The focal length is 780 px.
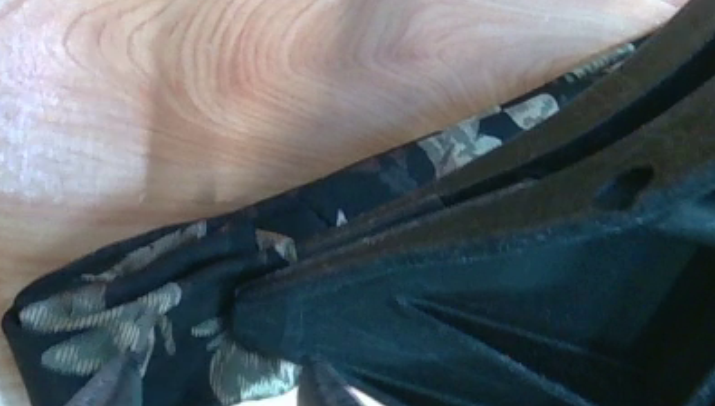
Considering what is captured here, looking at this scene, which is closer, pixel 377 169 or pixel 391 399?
pixel 391 399

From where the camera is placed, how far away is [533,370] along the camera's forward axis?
0.143m

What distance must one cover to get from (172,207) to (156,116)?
0.021 metres

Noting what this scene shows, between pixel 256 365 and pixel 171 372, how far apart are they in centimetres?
2.0

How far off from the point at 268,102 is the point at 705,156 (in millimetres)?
100

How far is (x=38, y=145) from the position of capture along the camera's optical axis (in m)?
0.149

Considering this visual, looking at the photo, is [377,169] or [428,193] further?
[377,169]

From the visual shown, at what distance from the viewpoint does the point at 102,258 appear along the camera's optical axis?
0.158 meters

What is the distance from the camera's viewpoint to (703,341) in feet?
0.425

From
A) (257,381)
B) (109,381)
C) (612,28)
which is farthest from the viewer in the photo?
(612,28)

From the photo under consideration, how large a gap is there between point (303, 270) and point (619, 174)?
60mm

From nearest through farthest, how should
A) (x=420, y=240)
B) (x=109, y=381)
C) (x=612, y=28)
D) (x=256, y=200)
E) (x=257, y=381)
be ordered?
(x=109, y=381), (x=420, y=240), (x=257, y=381), (x=256, y=200), (x=612, y=28)

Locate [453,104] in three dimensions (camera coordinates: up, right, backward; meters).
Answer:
(0.027, 0.025, -0.229)

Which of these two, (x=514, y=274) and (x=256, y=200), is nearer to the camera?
(x=514, y=274)

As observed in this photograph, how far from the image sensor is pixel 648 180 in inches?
4.77

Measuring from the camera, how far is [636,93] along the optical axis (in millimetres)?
136

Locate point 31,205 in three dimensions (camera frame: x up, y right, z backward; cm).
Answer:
(0.0, -6.5, -15.0)

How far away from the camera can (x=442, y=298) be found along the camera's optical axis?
0.145 m

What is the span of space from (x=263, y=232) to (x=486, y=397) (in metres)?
0.058

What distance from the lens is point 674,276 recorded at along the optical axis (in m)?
0.135

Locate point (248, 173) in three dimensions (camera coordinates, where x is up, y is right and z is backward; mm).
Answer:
(7, -26, -186)

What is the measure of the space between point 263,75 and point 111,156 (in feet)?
0.137

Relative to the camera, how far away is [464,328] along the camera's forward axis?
146 mm
